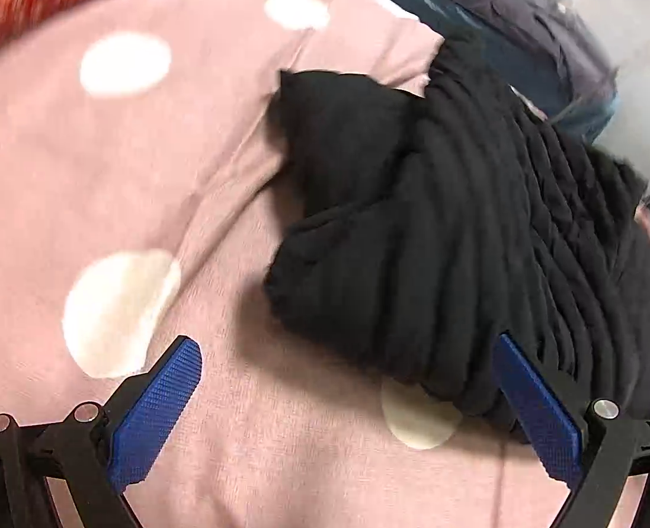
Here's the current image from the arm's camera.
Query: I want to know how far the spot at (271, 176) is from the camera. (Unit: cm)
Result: About 21.6 centimeters.
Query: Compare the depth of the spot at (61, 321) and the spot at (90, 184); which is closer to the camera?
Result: The spot at (61, 321).
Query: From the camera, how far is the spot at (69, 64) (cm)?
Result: About 18.6 centimeters.
